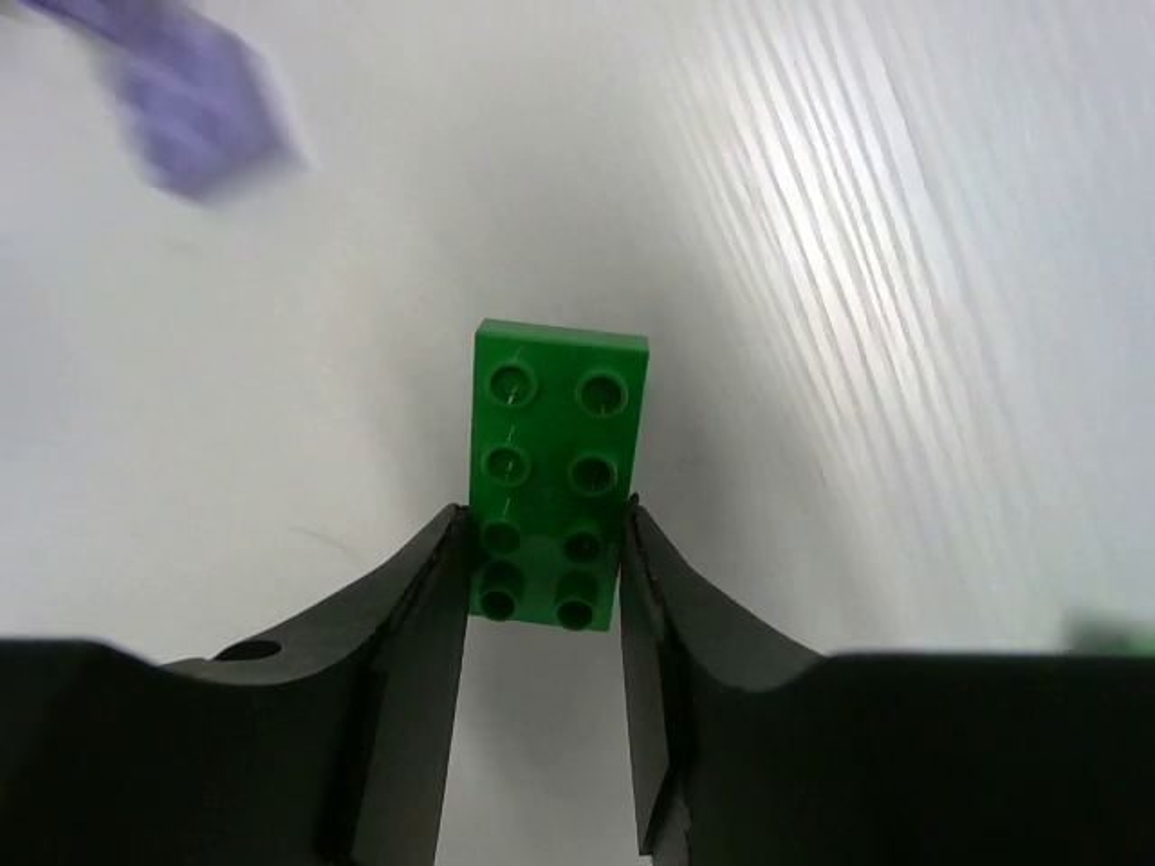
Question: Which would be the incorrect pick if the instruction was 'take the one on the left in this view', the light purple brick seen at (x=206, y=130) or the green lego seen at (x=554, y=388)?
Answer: The green lego.

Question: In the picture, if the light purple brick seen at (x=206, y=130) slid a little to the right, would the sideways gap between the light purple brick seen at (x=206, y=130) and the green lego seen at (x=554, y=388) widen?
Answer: No.

